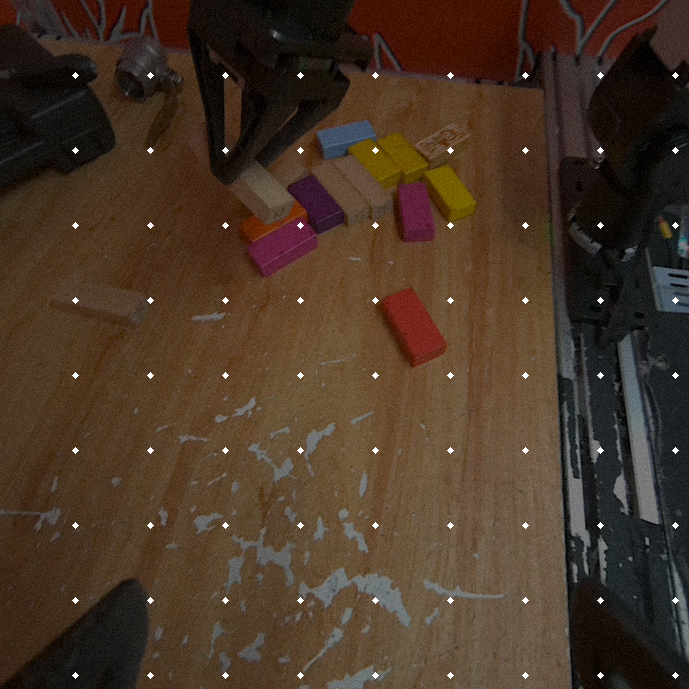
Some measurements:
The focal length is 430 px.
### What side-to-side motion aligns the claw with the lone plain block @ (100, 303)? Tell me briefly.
Around 22.0 cm to the left.

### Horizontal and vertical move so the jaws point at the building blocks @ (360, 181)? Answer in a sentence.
The move is 0.3 cm to the right and 4.0 cm up.

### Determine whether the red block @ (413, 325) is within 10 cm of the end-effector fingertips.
No.

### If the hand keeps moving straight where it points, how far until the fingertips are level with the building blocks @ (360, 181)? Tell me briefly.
Still 39.9 cm.

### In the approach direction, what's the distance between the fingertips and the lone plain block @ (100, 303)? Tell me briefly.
28.2 cm along the approach axis.

